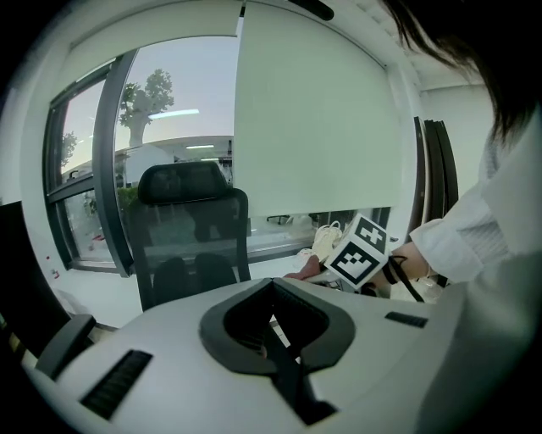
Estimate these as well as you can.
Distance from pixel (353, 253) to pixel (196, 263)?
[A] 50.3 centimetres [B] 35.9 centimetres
[A]
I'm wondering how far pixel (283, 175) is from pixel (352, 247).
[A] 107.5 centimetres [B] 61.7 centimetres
[B]
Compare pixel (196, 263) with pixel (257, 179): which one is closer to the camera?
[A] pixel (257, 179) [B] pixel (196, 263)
[B]
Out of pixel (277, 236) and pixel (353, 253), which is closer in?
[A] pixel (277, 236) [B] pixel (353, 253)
[B]
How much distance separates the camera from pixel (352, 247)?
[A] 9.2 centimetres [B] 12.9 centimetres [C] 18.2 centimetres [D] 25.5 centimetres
[B]
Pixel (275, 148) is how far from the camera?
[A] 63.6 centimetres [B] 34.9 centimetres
[A]
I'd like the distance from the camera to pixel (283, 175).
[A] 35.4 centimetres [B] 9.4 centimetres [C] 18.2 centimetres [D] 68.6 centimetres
[D]
